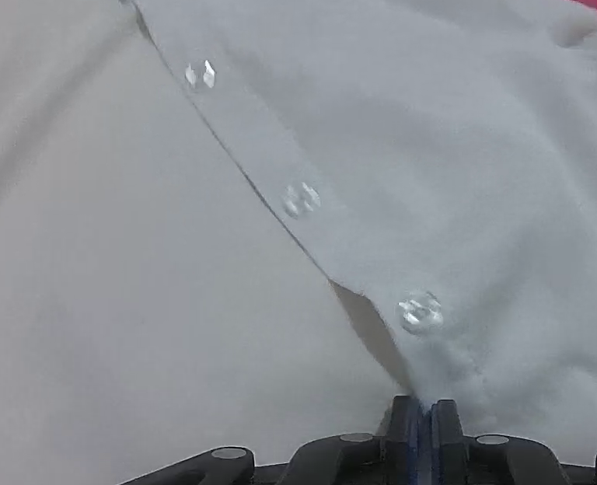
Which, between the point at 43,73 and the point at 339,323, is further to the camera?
the point at 43,73

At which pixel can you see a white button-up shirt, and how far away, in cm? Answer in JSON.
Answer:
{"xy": [498, 136], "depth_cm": 22.2}

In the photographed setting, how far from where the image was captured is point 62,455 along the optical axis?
13.7cm

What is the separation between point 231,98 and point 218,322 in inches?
3.57

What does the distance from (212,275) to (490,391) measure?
0.089 m

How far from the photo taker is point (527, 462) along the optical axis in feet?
0.281

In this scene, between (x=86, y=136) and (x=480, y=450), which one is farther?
(x=86, y=136)

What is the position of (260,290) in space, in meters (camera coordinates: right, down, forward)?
(-0.012, 0.014, 0.173)

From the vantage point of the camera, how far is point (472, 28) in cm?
26.0

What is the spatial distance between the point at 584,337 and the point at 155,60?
0.193 metres

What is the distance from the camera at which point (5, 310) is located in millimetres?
153

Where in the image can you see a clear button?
[420, 310]

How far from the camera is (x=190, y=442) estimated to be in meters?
0.145

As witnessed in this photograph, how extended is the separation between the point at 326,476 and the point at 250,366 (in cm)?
7.5

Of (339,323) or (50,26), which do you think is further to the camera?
(50,26)

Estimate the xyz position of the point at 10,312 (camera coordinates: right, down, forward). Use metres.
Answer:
(-0.085, 0.018, 0.153)

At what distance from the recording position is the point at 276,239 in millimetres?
183

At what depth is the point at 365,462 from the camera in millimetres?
97

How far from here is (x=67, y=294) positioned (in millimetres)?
160
